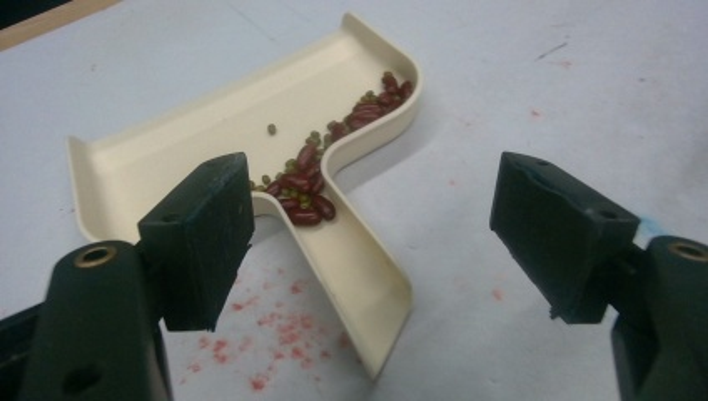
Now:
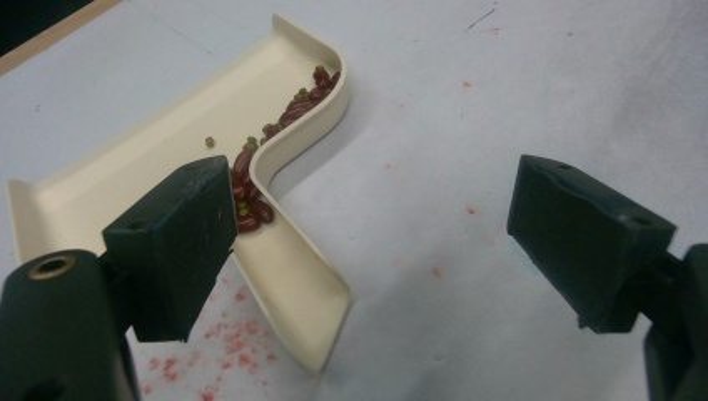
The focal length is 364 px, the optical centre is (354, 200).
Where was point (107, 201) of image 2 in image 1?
[161, 172]
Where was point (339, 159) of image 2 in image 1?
[403, 167]
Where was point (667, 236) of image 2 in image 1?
on the gripper
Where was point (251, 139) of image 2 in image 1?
[314, 133]
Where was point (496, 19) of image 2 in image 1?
[568, 53]
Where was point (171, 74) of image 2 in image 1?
[232, 54]
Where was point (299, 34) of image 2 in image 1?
[372, 36]
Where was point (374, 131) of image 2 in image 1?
[440, 145]
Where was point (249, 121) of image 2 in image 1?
[314, 114]
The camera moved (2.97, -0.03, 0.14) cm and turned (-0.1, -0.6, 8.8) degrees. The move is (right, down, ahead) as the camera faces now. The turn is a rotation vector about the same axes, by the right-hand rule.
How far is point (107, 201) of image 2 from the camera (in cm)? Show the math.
Match in image 1: (161, 172)
Lens distortion: small
Without the rotation = (161, 172) rotated by (0.1, 0.6, -8.8) degrees = (164, 201)
Parallax in x = 164 - 107 = 57 px
Pixels from centre = 164 - 354 = -190 px
Depth = (focal length * move right - pixels from centre * move ahead) / parallax = (364 * 2.97 - (-190) * 0.14) / 57 = (1081.08 - (-26.6)) / 57 = 1107.68 / 57 = 19.4 cm
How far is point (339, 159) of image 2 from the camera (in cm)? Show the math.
Match in image 1: (403, 167)
Lens distortion: small
Without the rotation = (403, 167) rotated by (0.1, 0.6, -8.8) degrees = (401, 159)
Parallax in x = 401 - 339 = 62 px
Pixels from centre = 401 - 354 = 47 px
Depth = (focal length * move right - pixels from centre * move ahead) / parallax = (364 * 2.97 - 47 * 0.14) / 62 = (1081.08 - 6.58) / 62 = 1074.5 / 62 = 17.3 cm
